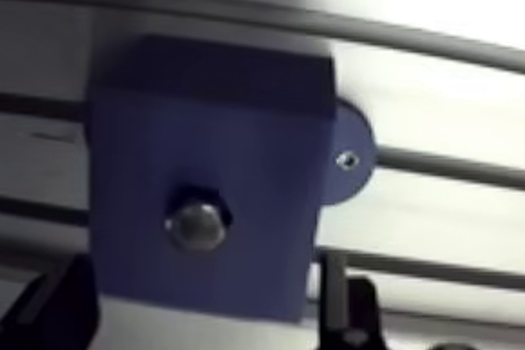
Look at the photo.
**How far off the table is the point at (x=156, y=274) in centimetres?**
It's 7.1 cm up.

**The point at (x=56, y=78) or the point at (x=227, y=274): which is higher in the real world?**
The point at (x=227, y=274) is higher.

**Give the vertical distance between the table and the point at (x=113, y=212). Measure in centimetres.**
It's 7.1 cm up.

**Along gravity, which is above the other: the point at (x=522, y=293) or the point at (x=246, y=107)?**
It's the point at (x=246, y=107).

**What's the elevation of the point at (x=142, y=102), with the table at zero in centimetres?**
It's 7.0 cm up.

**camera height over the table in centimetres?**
It's 26.1 cm up.

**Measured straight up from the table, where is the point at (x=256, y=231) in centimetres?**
It's 7.1 cm up.

